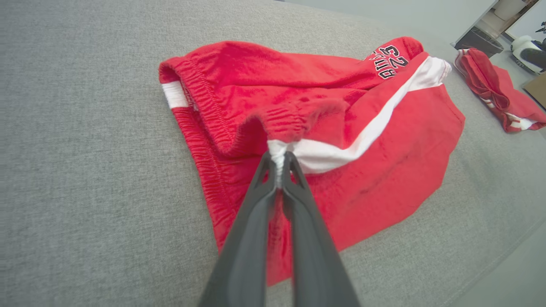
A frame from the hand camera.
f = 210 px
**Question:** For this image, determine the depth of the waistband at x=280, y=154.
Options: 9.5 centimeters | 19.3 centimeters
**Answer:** 9.5 centimeters

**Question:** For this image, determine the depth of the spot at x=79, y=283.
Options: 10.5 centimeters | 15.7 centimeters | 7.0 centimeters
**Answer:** 10.5 centimeters

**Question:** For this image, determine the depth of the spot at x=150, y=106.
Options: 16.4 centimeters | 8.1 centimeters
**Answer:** 16.4 centimeters

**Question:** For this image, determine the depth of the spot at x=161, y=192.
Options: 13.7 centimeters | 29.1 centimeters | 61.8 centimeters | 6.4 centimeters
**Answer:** 13.7 centimeters

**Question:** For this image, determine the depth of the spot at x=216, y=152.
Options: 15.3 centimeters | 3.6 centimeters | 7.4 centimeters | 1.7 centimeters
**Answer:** 15.3 centimeters

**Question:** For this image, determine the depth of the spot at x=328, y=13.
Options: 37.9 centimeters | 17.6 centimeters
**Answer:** 37.9 centimeters

